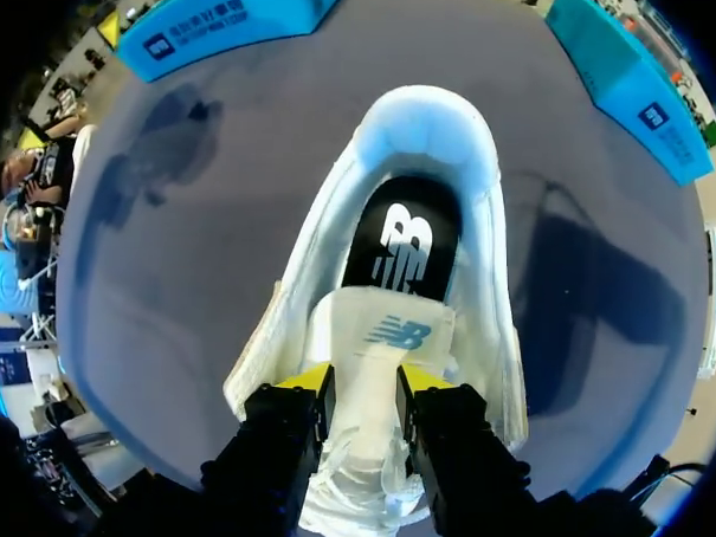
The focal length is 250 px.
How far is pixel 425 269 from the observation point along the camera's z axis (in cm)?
12.3

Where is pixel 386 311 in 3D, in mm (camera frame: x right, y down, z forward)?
(12, 19, 108)

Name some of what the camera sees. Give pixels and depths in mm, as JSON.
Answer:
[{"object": "tongue", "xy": [384, 337], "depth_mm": 107}]

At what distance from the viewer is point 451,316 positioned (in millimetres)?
108

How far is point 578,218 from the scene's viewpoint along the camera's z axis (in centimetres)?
16.5

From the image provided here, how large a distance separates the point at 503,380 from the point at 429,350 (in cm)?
4.0

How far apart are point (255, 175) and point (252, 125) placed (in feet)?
0.200

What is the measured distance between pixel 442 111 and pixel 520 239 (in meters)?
0.150

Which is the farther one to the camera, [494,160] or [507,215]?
[507,215]

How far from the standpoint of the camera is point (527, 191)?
0.564ft

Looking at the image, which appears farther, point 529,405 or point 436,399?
point 529,405

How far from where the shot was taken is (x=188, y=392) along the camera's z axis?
18.1 centimetres

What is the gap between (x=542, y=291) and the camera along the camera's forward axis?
16.4 cm

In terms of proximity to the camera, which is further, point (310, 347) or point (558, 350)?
point (558, 350)

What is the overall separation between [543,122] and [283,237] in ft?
0.942

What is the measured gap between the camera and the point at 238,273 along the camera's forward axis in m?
0.186

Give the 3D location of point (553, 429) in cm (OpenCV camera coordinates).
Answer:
(19.0, 15.8, 14.7)

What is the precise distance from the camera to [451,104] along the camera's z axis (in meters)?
0.062
